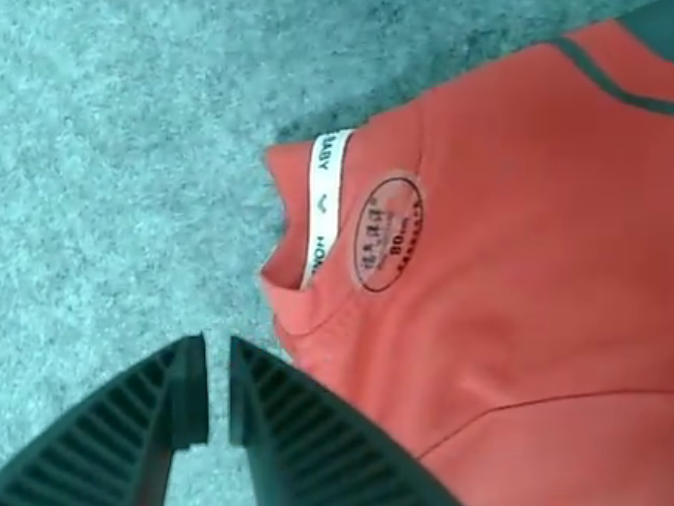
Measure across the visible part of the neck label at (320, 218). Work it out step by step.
Physical size ≈ 4.6 cm
Endpoints: (311, 280), (333, 133)
Size in pixels = √((333 − 311)² + (280 − 133)²) = 149 px
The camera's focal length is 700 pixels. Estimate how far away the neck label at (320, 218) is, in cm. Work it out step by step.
Depth = focal length × physical size / size in pixels = 700 × 4.6 / 149 = 21.6 cm
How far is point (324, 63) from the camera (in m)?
0.220
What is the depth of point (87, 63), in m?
0.230
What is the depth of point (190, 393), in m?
0.122
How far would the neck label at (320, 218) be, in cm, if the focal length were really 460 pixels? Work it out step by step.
Depth = focal length × physical size / size in pixels = 460 × 4.6 / 149 = 14.2 cm
